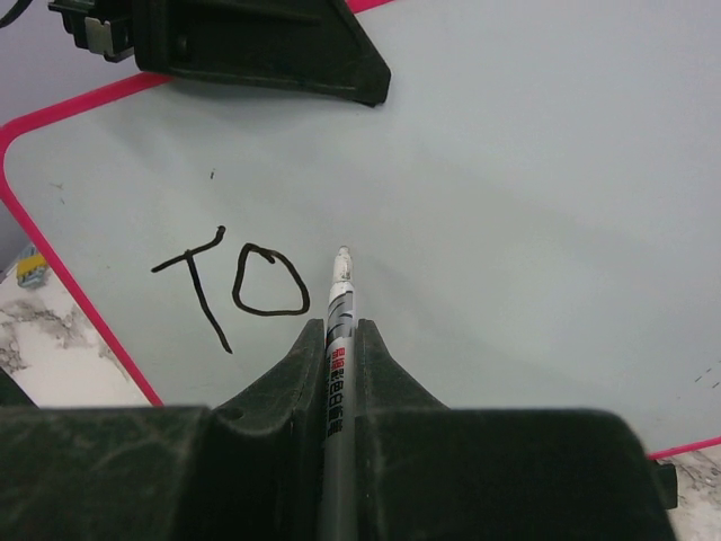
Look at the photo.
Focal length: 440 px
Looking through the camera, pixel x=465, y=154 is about nineteen centimetres away.
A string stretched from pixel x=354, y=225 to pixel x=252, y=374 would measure ten centimetres.
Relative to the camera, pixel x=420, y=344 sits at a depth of twenty-four centimetres.
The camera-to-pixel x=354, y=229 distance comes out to twenty centimetres.
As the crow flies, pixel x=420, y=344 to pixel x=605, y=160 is thirteen centimetres.
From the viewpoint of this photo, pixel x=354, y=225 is twenty centimetres away.
